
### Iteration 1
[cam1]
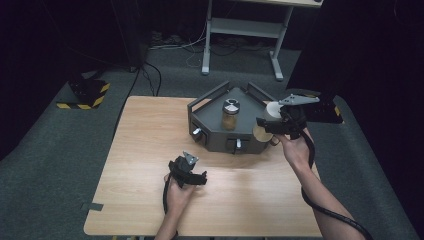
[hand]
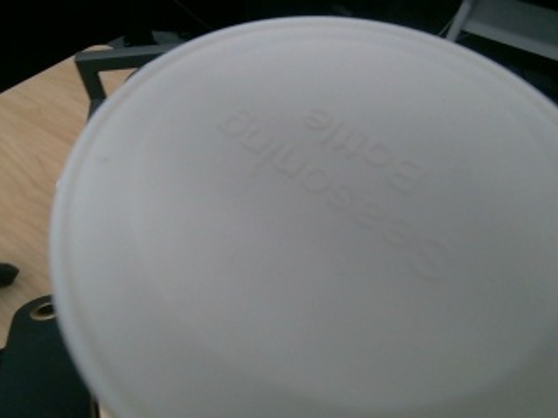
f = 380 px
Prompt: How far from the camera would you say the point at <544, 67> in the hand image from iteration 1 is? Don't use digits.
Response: One thousand nine hundred twenty-four millimetres

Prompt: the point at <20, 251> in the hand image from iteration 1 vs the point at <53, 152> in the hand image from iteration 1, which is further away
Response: The point at <53, 152> in the hand image from iteration 1


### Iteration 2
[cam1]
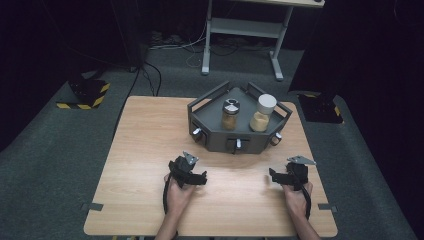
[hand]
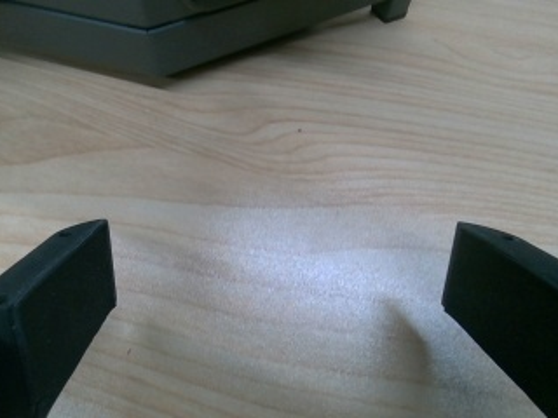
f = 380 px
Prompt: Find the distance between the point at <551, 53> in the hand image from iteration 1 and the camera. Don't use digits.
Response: One thousand four hundred sixteen millimetres

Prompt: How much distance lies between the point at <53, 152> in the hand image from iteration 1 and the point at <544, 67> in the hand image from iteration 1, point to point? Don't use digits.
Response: Two thousand two hundred thirty-five millimetres

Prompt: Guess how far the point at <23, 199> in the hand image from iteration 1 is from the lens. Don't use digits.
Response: Three hundred sixty-six millimetres

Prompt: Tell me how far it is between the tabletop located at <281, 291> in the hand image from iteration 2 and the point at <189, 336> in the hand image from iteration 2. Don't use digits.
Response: Thirty-one millimetres

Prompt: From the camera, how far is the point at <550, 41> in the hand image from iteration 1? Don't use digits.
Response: One thousand four hundred twenty-five millimetres

